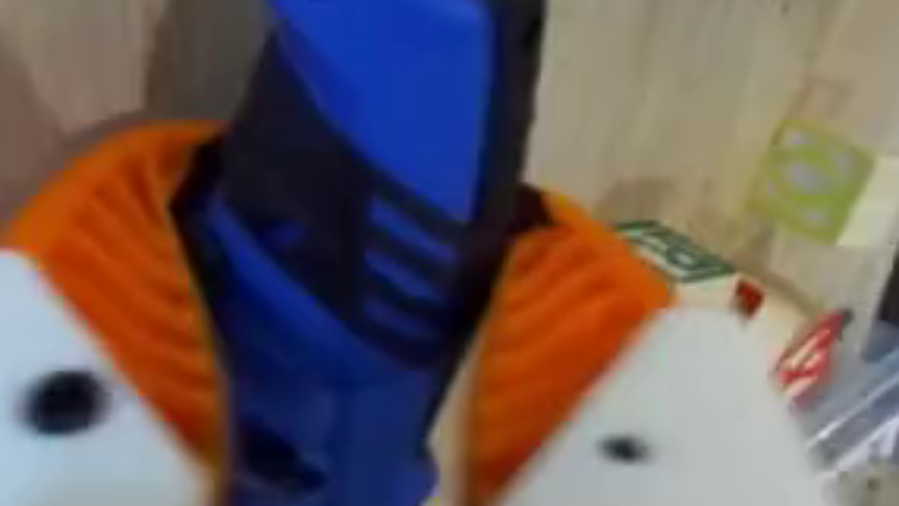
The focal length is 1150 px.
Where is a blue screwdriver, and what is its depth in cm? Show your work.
Position in the image: (363, 183)
Opposite edges: (184, 193), (512, 233)
Apparent span = √((512 − 184)² + (233 − 193)²) = 330 px
Actual span ≈ 5.2 cm
Depth = focal length × actual span / apparent span = 1150 × 5.2 / 330 = 18.1 cm
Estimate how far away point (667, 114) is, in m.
0.30
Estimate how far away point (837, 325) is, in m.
0.34
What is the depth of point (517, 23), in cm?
16.1
